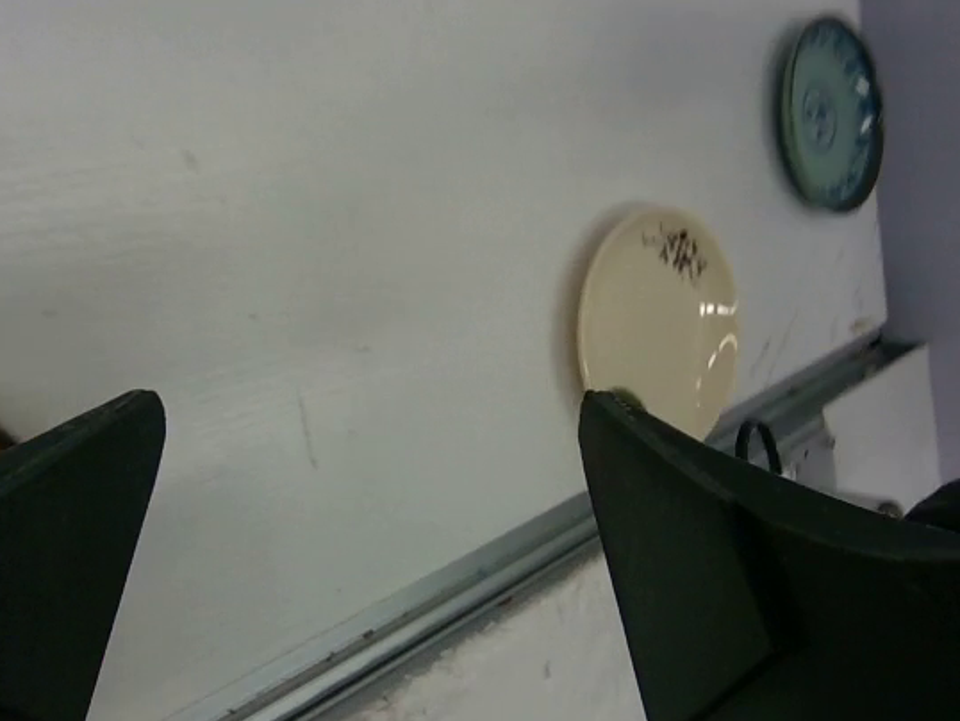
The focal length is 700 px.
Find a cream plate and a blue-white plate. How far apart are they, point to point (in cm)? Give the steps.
Cream plate: pixel (659, 322), depth ≈ 40.8 cm
Blue-white plate: pixel (828, 93), depth ≈ 50.8 cm
Offset in the image plane ≈ 23.7 cm
Depth offset = 50.8 − 40.8 = 10.0 cm
Straight-line distance = √(offset in the image plane² + depth offset²) = √(23.7² + 10.0²) = 25.7 cm
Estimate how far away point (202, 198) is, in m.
0.258
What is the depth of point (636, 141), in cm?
39.1
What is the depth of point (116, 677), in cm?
24.8
